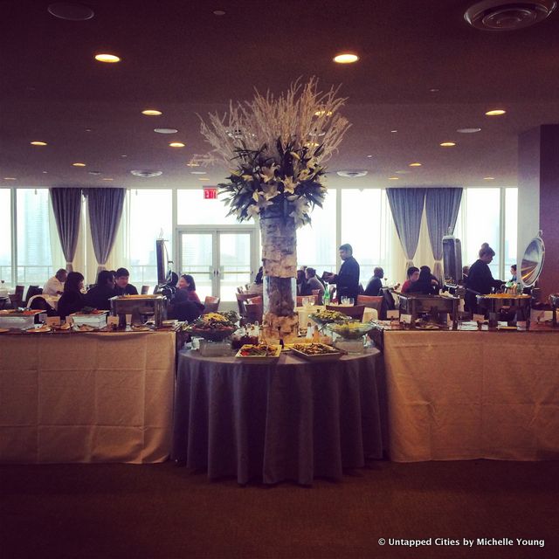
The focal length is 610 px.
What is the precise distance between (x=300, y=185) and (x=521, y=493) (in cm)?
216

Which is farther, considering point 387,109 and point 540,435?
point 387,109

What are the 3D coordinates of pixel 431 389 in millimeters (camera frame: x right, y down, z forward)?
(992, 719, 3947)

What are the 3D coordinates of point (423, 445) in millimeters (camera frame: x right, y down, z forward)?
(932, 1074, 3934)

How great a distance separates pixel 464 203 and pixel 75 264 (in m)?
8.57

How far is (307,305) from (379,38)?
229cm

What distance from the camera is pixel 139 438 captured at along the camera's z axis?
392 cm

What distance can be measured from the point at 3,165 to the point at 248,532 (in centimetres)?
840

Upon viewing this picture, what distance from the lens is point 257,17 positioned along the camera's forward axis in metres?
3.44

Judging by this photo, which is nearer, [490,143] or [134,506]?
[134,506]

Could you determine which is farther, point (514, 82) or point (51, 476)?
point (514, 82)

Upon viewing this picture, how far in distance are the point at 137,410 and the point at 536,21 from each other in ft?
11.0

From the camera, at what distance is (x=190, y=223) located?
530 inches

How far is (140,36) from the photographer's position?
12.3 feet

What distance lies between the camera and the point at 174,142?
762cm

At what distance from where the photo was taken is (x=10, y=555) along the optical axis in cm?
271

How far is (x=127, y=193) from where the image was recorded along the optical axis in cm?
1331

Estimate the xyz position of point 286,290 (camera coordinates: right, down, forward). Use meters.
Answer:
(0.05, 0.07, 3.83)

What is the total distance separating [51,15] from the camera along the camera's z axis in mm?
3400

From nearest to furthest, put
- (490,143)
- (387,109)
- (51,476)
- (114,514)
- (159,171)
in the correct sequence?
1. (114,514)
2. (51,476)
3. (387,109)
4. (490,143)
5. (159,171)

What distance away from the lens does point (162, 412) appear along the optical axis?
12.9 feet

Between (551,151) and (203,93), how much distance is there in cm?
403

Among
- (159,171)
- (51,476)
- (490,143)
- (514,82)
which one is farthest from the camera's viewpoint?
(159,171)
